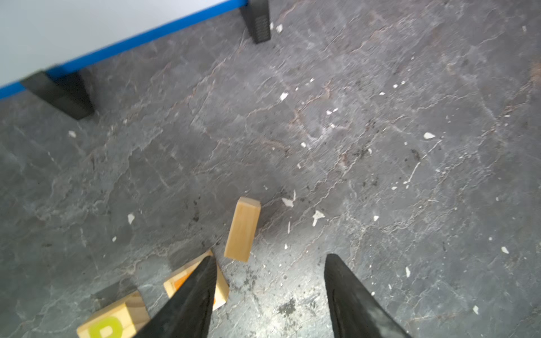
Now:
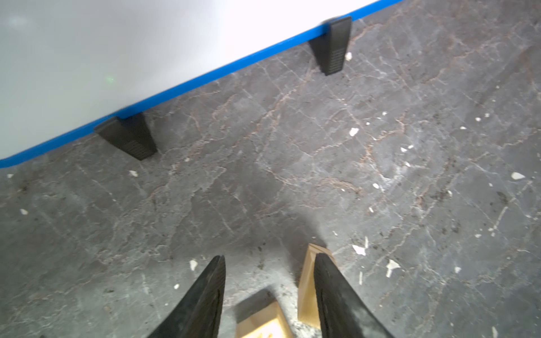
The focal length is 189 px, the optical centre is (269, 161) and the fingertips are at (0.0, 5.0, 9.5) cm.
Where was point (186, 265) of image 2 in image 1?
[124, 219]
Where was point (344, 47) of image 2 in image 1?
[266, 14]
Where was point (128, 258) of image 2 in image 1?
[67, 214]
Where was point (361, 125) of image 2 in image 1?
[290, 91]
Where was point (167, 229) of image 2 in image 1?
[105, 186]
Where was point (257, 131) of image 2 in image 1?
[193, 95]
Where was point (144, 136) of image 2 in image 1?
[81, 97]
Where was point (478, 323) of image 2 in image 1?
[393, 264]
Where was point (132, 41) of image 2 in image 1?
out of view
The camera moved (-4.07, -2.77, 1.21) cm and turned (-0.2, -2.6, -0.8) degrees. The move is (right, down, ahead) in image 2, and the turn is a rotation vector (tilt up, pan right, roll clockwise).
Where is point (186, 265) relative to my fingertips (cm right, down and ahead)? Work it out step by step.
Match in image 1: (124, 219)
Lens distortion: small
Corrected for the turn = (124, 219) rotated by (0.2, 2.6, 0.8) degrees = (137, 214)
Disparity in y = 214 - 265 = -51 px
Pixels from centre = 214 - 161 = 53 px
Depth = (focal length * move down - pixels from centre * move ahead) / disparity = (189 * (-2.77) - 53 * 1.21) / (-51) = (-523.53 - 64.13) / (-51) = -587.66 / (-51) = 11.5 cm
Right of the camera: about -5.0 cm
Down from the camera: about 5.9 cm
From the fingertips = (right, down, depth) - fingertips = (-5.0, 5.9, 11.5) - (0.0, 5.0, 9.5) = (-5.0, 0.9, 2.0) cm
If I closed now, would that point be between the fingertips? no
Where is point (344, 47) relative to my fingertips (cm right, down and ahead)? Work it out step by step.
Match in image 1: (266, 14)
Lens distortion: small
Corrected for the turn = (266, 14) rotated by (0.2, 2.6, 0.8) degrees = (277, 13)
Disparity in x = 277 - 344 = -67 px
Pixels from centre = 277 - 269 = 8 px
Depth = (focal length * move right - pixels from centre * move ahead) / disparity = (189 * (-4.07) - 8 * 1.21) / (-67) = (-769.23 - 9.68) / (-67) = -778.91 / (-67) = 11.6 cm
Right of the camera: about 4.6 cm
Down from the camera: about -6.5 cm
From the fingertips = (right, down, depth) - fingertips = (4.6, -6.5, 11.6) - (0.0, 5.0, 9.5) = (4.6, -11.5, 2.1) cm
If I closed now, would that point be between the fingertips? no
